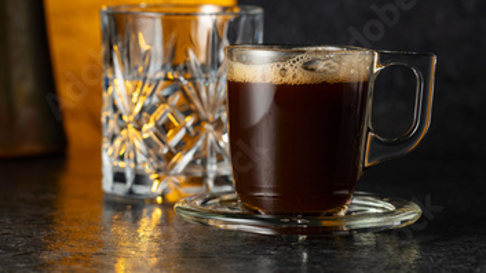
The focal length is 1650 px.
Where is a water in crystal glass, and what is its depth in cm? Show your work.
Location: (168, 97)
Edges: (152, 197), (183, 6)
Apparent span = sqrt((183 - 152)^2 + (197 - 6)^2) = 193 px
Real span ≈ 10.0 cm
Distance = focal length * real span / apparent span = 1650 * 10.0 / 193 = 85.5 cm
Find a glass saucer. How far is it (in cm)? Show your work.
Location: (299, 225)
Edges: (175, 208), (417, 217)
Apparent span = sqrt((417 - 175)^2 + (217 - 208)^2) = 242 px
Real span ≈ 10.9 cm
Distance = focal length * real span / apparent span = 1650 * 10.9 / 242 = 74.3 cm
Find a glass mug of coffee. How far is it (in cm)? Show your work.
Location: (311, 124)
Edges: (231, 163), (435, 61)
Apparent span = sqrt((435 - 231)^2 + (163 - 61)^2) = 228 px
Real span ≈ 10.5 cm
Distance = focal length * real span / apparent span = 1650 * 10.5 / 228 = 76.0 cm
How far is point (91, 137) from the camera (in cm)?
111.6
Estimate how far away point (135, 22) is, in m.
0.844
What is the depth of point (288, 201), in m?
0.755
